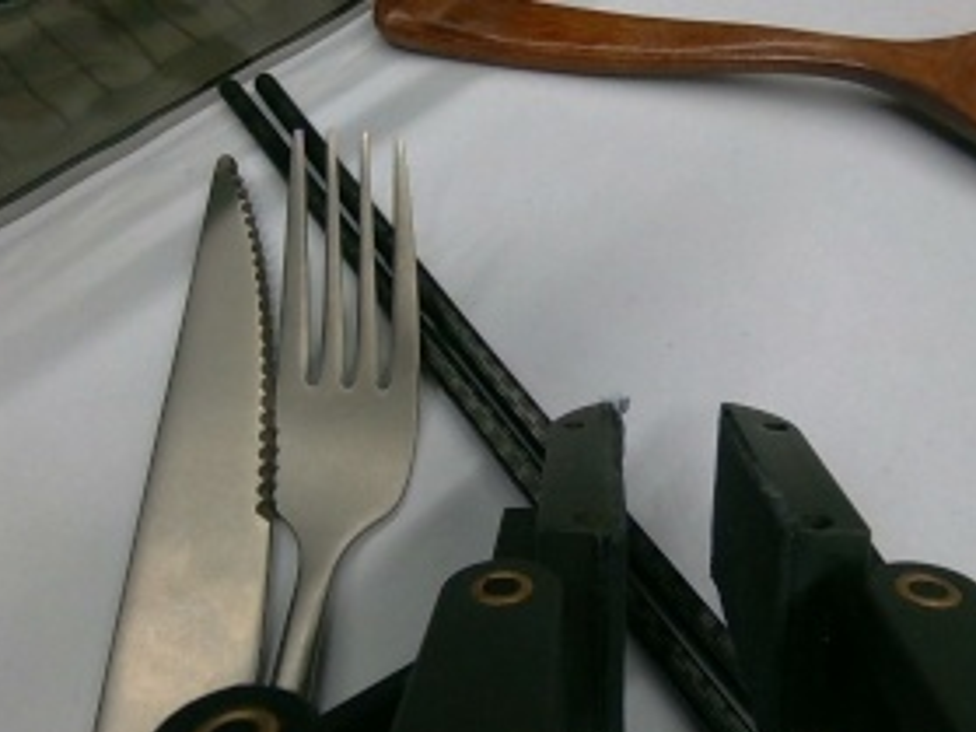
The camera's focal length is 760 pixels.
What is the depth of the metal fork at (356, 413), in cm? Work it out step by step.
Physical size: about 2.3 cm
Edge pixels: (277, 413), (413, 414)
Size in the image = sqrt((413 - 277)^2 + (414 - 413)^2) = 136 px
Depth = focal length * physical size / size in the image = 760 * 2.3 / 136 = 12.9 cm
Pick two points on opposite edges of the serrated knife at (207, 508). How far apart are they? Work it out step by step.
Physical size: about 2.1 cm
Edge pixels: (143, 495), (266, 521)
Size in the image = sqrt((266 - 143)^2 + (521 - 495)^2) = 126 px
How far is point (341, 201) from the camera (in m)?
0.148
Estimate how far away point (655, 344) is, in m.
0.143
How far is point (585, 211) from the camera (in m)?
0.154
